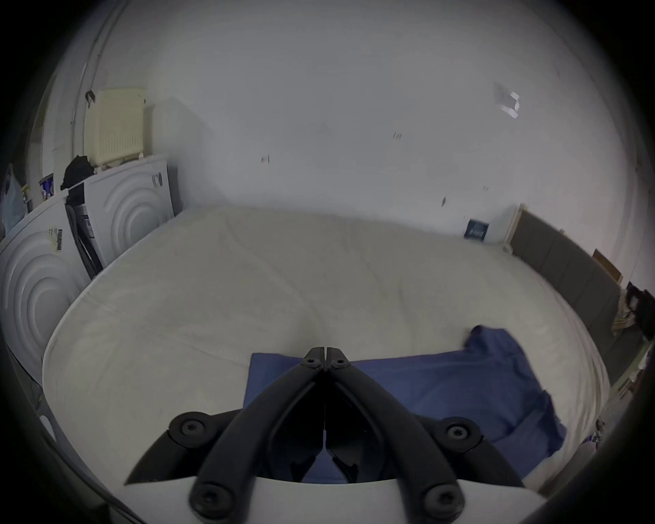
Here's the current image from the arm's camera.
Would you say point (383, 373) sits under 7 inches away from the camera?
no

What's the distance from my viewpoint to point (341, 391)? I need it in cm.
That's 7.1 centimeters.

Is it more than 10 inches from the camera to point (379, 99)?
yes

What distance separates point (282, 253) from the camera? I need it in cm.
Maybe 57.7 centimeters.

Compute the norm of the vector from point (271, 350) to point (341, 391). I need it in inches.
Estimated: 11.1 inches.

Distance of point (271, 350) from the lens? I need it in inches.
12.3 inches.

